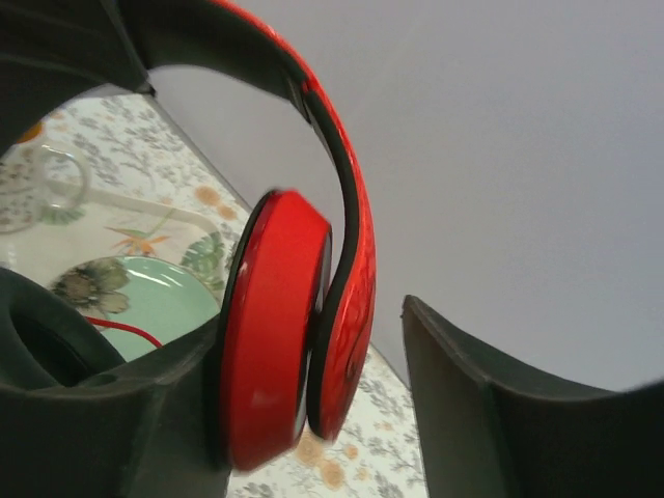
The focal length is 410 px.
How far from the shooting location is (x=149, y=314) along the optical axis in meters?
0.455

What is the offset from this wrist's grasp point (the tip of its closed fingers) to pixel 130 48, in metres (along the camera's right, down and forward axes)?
(-0.085, -0.107, 0.023)

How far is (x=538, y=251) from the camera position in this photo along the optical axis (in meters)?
0.456

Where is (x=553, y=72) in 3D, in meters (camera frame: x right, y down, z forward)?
(0.215, -0.176, 0.392)

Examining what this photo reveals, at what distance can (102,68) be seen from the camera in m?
0.177

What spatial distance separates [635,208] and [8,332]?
481 mm

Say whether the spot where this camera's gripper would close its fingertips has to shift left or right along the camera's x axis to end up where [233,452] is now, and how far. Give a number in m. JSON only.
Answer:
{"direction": "left", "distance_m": 0.022}

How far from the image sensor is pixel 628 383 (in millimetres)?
449

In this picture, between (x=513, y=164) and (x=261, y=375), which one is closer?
(x=261, y=375)

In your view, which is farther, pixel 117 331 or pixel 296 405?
pixel 117 331

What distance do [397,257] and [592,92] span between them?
0.287m

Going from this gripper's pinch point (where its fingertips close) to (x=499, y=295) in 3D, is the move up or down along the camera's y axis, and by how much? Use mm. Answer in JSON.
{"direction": "down", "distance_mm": 32}

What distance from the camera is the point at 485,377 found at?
75mm

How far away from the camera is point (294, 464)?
1.479 ft

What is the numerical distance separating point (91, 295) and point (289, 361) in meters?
0.422

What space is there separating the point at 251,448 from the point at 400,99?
46.4 cm

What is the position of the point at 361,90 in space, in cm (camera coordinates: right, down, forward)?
(3.7, -20.4, 51.0)

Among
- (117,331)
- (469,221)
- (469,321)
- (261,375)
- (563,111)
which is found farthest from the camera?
(469,321)

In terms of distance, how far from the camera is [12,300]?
13.2 cm

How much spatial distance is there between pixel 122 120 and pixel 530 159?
0.589 m

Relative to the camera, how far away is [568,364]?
479 mm

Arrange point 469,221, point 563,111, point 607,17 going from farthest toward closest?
point 469,221
point 563,111
point 607,17

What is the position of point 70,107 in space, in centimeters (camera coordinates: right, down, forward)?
(-39.0, -21.7, 59.9)

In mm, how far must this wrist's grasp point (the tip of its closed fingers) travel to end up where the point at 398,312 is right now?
458

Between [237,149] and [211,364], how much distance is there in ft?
2.017

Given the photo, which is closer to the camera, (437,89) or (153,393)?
(153,393)

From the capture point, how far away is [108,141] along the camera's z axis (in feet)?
1.959
